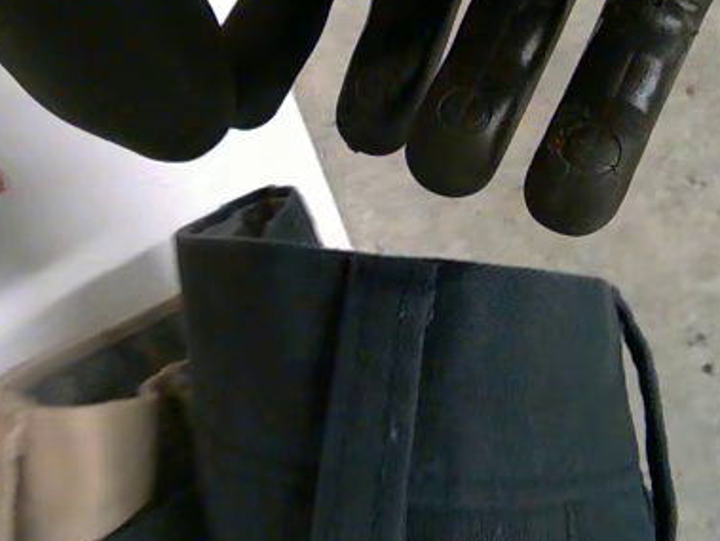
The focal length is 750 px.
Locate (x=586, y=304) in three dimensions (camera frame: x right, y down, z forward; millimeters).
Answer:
(37, 6, 125)

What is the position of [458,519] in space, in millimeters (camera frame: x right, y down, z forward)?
(14, 36, 113)

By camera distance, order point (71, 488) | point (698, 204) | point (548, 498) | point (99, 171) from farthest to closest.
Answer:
point (698, 204) → point (99, 171) → point (71, 488) → point (548, 498)

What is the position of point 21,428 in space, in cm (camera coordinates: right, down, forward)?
(-6.4, 3.0, 14.2)

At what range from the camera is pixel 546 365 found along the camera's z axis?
0.120 metres

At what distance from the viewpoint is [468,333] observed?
115mm

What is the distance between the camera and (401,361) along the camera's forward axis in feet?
0.366

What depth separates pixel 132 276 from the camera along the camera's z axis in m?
0.265

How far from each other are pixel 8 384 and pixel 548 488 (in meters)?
0.136

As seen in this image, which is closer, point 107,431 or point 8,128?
point 107,431

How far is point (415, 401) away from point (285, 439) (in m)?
0.021

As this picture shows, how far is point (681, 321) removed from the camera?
518 millimetres

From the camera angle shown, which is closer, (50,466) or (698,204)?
(50,466)

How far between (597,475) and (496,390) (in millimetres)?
23

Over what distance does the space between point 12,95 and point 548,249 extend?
37.8cm

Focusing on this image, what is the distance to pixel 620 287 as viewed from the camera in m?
0.519

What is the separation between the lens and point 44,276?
0.222 metres

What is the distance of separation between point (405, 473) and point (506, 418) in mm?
18

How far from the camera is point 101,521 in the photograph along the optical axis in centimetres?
14.0

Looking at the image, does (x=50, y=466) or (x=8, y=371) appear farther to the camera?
(x=8, y=371)

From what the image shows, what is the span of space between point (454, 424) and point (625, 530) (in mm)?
36

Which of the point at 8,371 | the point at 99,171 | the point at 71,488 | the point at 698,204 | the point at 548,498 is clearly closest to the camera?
the point at 548,498

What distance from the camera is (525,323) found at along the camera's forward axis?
0.389 ft
